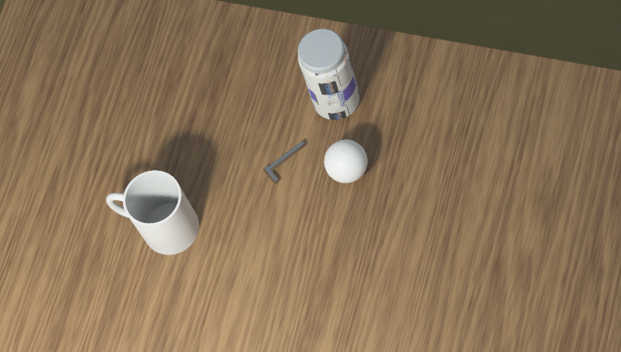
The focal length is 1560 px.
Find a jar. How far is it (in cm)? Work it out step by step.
Pixel: (328, 74)
Edge pixels: (306, 81), (351, 66)
Apparent size = √((351 − 306)² + (81 − 66)²) = 47 px
Real size ≈ 6.2 cm
Distance from the camera = focal length × real size / apparent size = 1560 × 6.2 / 47 = 205.8 cm
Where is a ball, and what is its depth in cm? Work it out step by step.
Pixel: (346, 161)
Edge pixels: (324, 161), (367, 161)
Apparent size = 367 − 324 = 43 px
Real size ≈ 5.5 cm
Distance from the camera = focal length × real size / apparent size = 1560 × 5.5 / 43 = 199.5 cm
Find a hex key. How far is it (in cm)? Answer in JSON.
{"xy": [280, 161], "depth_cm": 207.3}
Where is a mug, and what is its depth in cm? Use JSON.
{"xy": [155, 206], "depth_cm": 207.3}
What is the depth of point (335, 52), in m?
1.964
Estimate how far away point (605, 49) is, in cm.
288.7
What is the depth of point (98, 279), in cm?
205.4
